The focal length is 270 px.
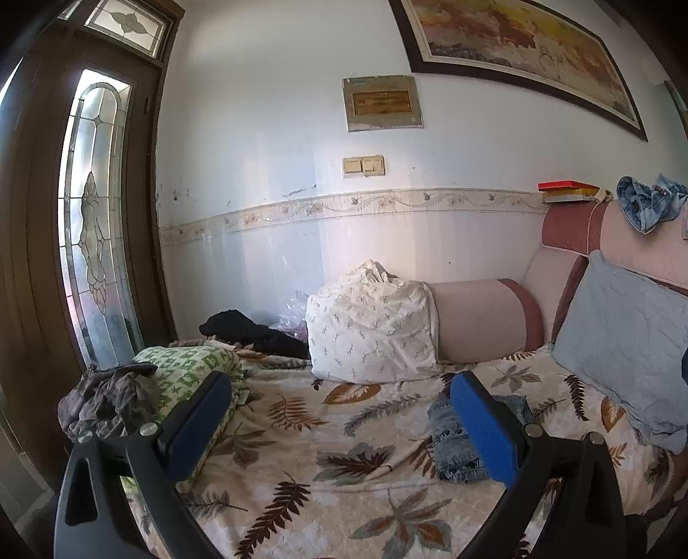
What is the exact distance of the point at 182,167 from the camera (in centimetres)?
105.6

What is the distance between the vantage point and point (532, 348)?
0.731 m

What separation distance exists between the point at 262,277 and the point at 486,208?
1000 millimetres

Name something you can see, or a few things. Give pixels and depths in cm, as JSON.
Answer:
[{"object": "leaf-print bedspread", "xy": [300, 433], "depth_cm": 52.3}]

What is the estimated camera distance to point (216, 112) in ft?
3.169

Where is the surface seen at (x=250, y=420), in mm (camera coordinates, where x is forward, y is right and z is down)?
(564, -215, 297)

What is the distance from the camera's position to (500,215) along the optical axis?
0.930 m

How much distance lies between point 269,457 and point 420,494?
0.294 meters

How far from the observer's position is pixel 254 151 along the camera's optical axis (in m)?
1.004

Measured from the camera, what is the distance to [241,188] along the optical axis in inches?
41.41

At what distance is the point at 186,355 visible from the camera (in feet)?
1.827

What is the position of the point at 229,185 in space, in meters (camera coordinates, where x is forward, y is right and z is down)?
(1.054, -0.500, -0.498)

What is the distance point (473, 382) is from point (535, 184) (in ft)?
4.069

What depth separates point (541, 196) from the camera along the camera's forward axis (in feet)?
2.865

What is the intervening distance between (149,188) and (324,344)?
1.117 metres

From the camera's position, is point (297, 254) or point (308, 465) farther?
point (297, 254)

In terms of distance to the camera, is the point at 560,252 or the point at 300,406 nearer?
the point at 300,406

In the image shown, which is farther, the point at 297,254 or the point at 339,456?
the point at 297,254
